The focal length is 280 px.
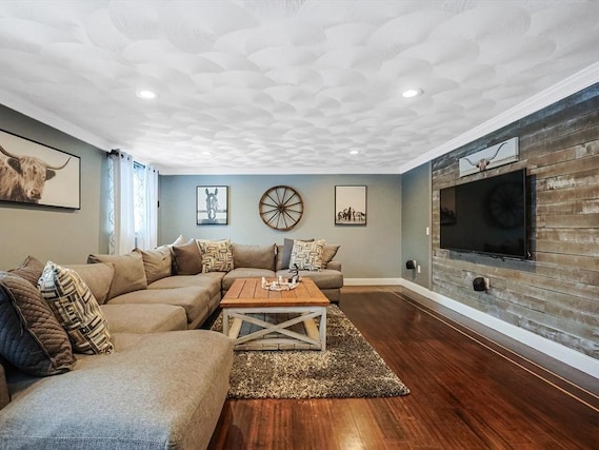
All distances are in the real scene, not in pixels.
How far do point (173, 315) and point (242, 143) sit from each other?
250cm

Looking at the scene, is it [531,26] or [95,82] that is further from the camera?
[95,82]

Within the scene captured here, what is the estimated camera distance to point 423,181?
15.6 feet

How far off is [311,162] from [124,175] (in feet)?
9.71

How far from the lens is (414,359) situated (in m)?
2.42

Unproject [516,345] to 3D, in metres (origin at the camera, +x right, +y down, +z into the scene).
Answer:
(2.04, 1.13, 2.77)

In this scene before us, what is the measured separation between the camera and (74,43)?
1.70 meters

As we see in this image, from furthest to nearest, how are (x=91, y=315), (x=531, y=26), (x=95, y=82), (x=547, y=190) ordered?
(x=547, y=190)
(x=95, y=82)
(x=531, y=26)
(x=91, y=315)

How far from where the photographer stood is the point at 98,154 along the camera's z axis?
365 cm

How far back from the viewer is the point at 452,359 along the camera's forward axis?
2.43 metres

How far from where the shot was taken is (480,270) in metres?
3.44

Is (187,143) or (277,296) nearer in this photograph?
(277,296)

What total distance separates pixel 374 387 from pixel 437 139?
10.4 ft

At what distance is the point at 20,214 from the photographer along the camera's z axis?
8.20ft

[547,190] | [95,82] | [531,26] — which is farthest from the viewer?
[547,190]

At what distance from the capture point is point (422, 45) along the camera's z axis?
183 centimetres

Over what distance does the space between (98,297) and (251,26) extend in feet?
7.47

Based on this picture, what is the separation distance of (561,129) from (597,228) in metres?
0.88

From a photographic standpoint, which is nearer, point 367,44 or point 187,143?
point 367,44

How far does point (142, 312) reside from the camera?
205 cm

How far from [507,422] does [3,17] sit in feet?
11.9

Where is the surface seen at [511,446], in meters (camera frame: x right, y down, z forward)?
(1.09, 1.14, 1.51)

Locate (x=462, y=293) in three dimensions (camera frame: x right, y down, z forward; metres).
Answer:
(2.09, 0.88, 3.74)
